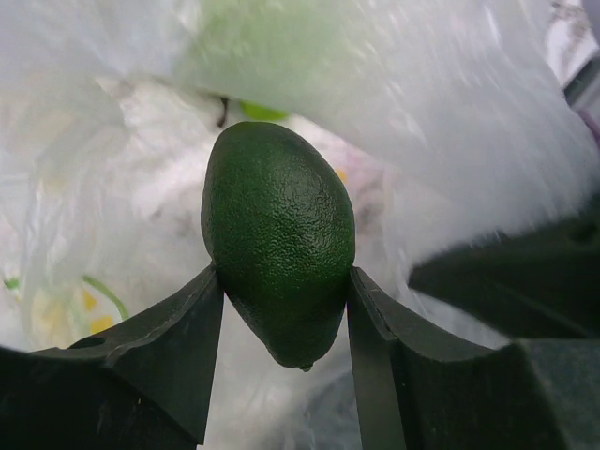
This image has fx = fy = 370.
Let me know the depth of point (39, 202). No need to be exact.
7 in
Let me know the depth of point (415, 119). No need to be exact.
12 in
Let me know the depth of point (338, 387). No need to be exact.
11 in
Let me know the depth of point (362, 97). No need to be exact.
11 in
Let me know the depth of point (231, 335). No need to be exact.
9 in
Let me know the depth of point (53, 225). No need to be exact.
8 in
